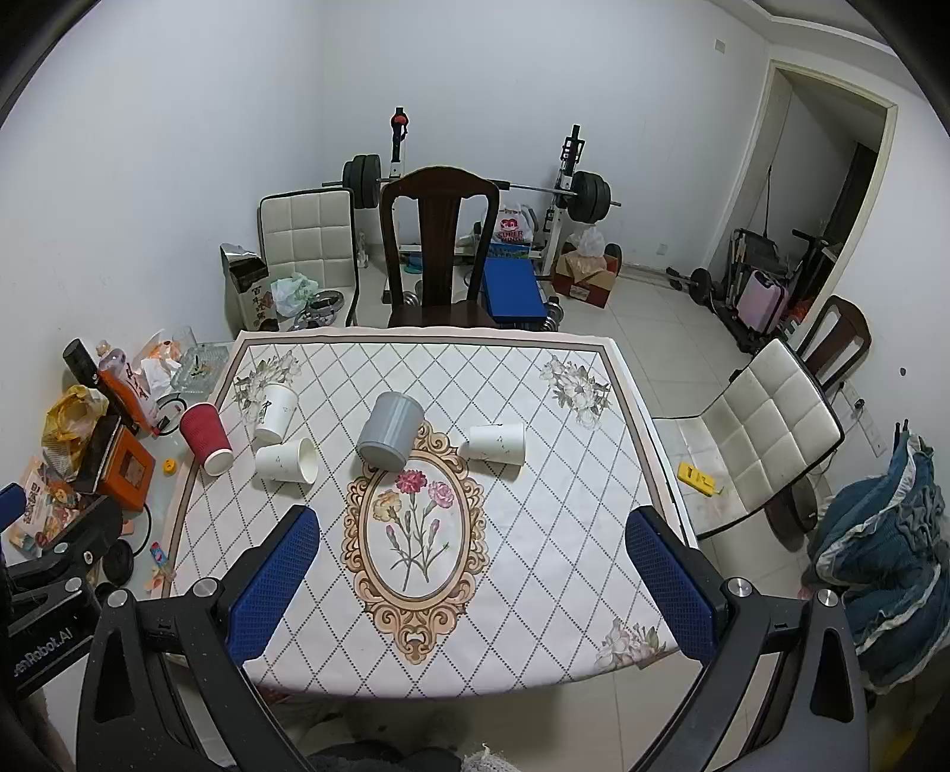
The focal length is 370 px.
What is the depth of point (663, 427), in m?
1.120
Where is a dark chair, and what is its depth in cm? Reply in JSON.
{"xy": [439, 243], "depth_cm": 126.6}
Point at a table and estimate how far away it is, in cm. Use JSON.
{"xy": [534, 593], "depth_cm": 47.9}
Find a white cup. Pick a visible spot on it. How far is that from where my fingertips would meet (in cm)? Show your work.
Where the fingertips would meet: pixel (473, 504), depth ≈ 12.9 cm
White cup: pixel (493, 444), depth ≈ 57.8 cm
Forward = object depth - fingertip depth = 57.8 - 12.9 = 44.9 cm
Right of the fingertips ≈ 3.5 cm
Down from the fingertips ≈ 2.8 cm
Straight-line distance = sqrt(forward^2 + right^2 + down^2) = sqrt(44.9^2 + 3.5^2 + 2.8^2) = 45.1 cm
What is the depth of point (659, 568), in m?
0.086
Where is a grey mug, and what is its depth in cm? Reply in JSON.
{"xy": [390, 429], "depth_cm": 55.2}
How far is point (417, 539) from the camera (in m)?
0.518
